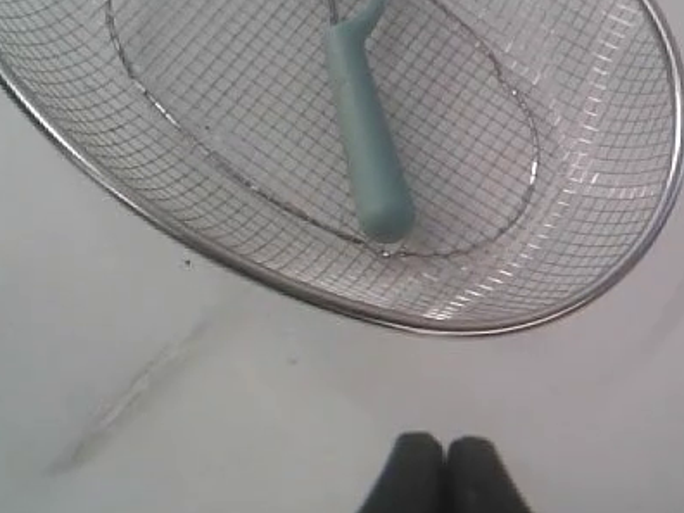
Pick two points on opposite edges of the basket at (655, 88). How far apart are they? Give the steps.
Real span ~ 24.1 cm
Edge pixels: (28, 117), (683, 117)
Span in the image = 683 - 28 = 655 px
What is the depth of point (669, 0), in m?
0.424
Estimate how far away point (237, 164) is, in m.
0.371
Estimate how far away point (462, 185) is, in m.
0.383
